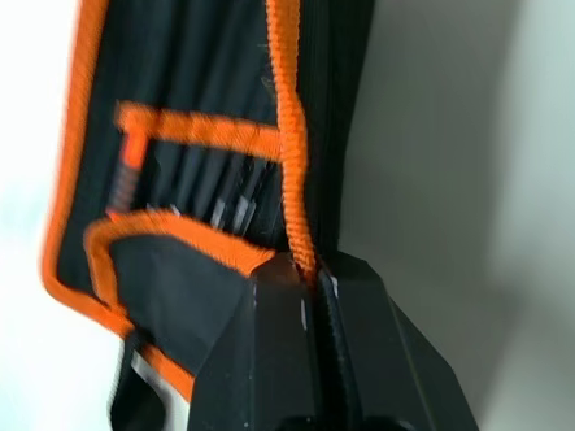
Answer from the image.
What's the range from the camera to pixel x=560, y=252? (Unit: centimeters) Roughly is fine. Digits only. 10
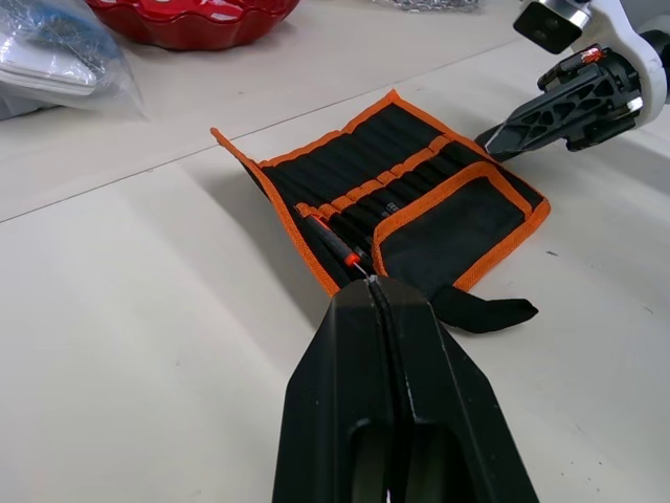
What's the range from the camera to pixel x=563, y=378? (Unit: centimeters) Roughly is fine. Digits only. 20
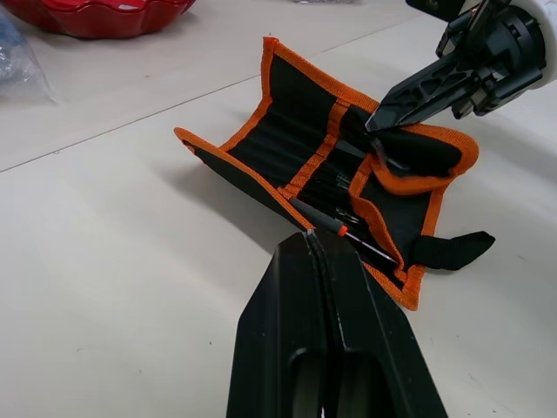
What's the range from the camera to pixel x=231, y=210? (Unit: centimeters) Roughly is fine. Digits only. 23
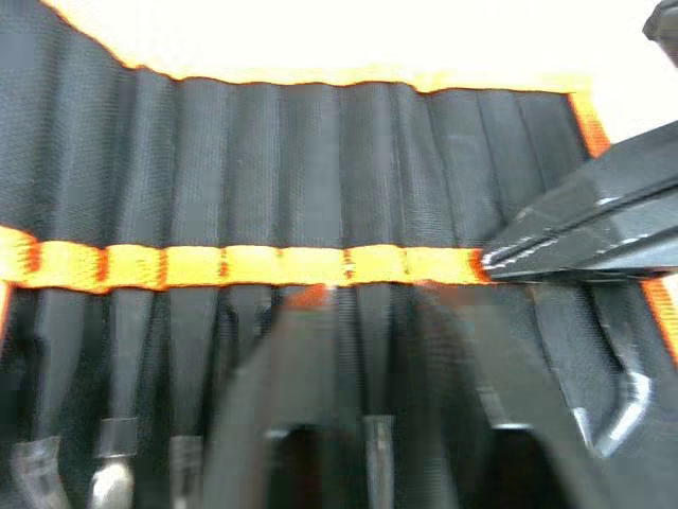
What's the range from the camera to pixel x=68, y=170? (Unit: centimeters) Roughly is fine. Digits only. 10
